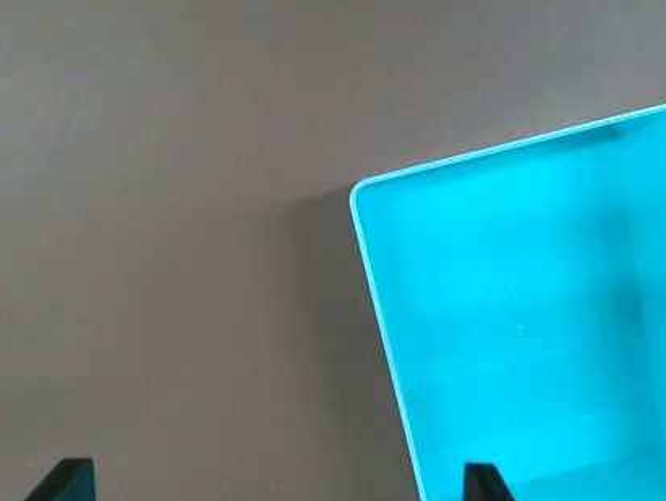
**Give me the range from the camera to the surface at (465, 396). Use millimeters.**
about 549 mm

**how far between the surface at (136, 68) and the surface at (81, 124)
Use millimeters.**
about 63 mm

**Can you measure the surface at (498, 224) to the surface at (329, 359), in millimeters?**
about 182 mm

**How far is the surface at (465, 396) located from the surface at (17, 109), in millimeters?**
about 442 mm

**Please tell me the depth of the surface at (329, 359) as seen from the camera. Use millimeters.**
about 539 mm

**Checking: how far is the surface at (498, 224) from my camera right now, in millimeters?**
about 523 mm

